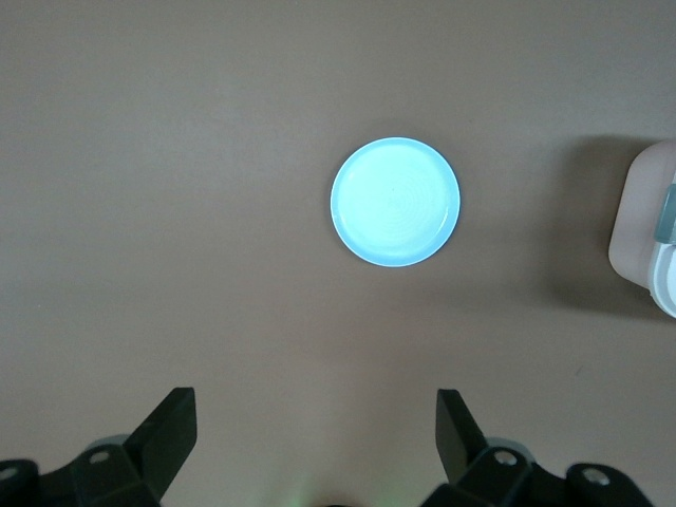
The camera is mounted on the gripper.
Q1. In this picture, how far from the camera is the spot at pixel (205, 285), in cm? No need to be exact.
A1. 65 cm, roughly.

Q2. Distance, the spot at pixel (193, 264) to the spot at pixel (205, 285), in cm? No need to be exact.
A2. Just about 4 cm.

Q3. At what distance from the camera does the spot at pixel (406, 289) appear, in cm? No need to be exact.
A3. Close to 63 cm.

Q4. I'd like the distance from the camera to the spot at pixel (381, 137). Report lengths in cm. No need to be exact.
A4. Close to 60 cm.

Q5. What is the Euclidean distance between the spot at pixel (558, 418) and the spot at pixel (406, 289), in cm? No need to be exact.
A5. Somewhere around 33 cm.

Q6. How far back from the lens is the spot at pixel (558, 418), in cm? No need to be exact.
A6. 66 cm from the camera.

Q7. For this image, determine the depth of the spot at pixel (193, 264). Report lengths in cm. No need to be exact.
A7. I'd say 65 cm.

